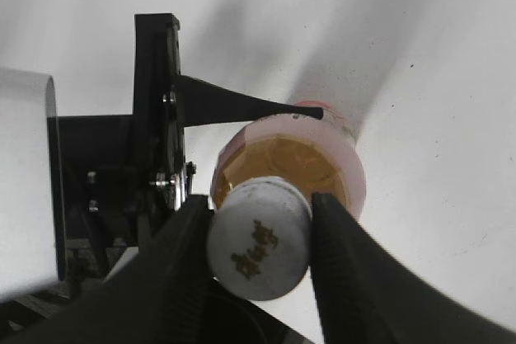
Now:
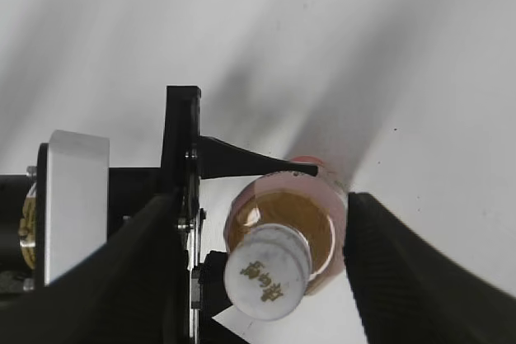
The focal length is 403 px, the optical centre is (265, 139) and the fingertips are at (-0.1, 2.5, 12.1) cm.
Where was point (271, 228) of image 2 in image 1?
[262, 185]
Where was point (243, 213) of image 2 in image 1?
[231, 165]
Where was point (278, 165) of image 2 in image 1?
[275, 108]
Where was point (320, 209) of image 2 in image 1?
[325, 158]
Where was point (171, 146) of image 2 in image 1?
[144, 89]
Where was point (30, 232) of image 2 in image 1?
out of view
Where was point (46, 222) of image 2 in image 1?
out of view
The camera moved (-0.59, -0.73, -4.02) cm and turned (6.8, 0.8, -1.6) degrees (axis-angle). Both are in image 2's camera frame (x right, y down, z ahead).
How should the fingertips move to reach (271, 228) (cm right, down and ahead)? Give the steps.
Same point in image 1: (262, 185)
Lens distortion: small
Corrected for the turn = (262, 185) rotated by (-6.8, -0.8, 1.6) degrees = (254, 234)
Disparity in x = 254 - 271 = -17 px
Pixels from centre = 254 - 265 = -11 px
Depth = (focal length × move right - pixels from centre × move ahead) / disparity = (403 × (-0.59) - (-11) × (-4.02)) / (-17) = (-237.77 - 44.22) / (-17) = -281.99 / (-17) = 16.6 cm
Right of the camera = (x - centre x) × depth / focal length = (271 - 265) × 16.6 / 403 = 0.2 cm
Down from the camera = (y - centre y) × depth / focal length = (228 - 139) × 16.6 / 403 = 3.7 cm
From the fingertips = (right, down, depth) - fingertips = (0.2, 3.7, 16.6) - (-0.1, 2.5, 12.1) = (0.3, 1.2, 4.5) cm
Would the fingertips close on that exact spot? no
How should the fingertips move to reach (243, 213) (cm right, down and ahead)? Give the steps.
Same point in image 1: (231, 165)
Lens distortion: small
Corrected for the turn = (231, 165) rotated by (-6.8, -0.8, 1.6) degrees = (223, 213)
Disparity in x = 223 - 243 = -20 px
Pixels from centre = 223 - 265 = -42 px
Depth = (focal length × move right - pixels from centre × move ahead) / disparity = (403 × (-0.59) - (-42) × (-4.02)) / (-20) = (-237.77 - 168.84) / (-20) = -406.61 / (-20) = 20.3 cm
Right of the camera = (x - centre x) × depth / focal length = (243 - 265) × 20.3 / 403 = -1.1 cm
Down from the camera = (y - centre y) × depth / focal length = (213 - 139) × 20.3 / 403 = 3.7 cm
From the fingertips = (right, down, depth) - fingertips = (-1.1, 3.7, 20.3) - (-0.1, 2.5, 12.1) = (-1.0, 1.2, 8.2) cm
Would the fingertips close on that exact spot? no
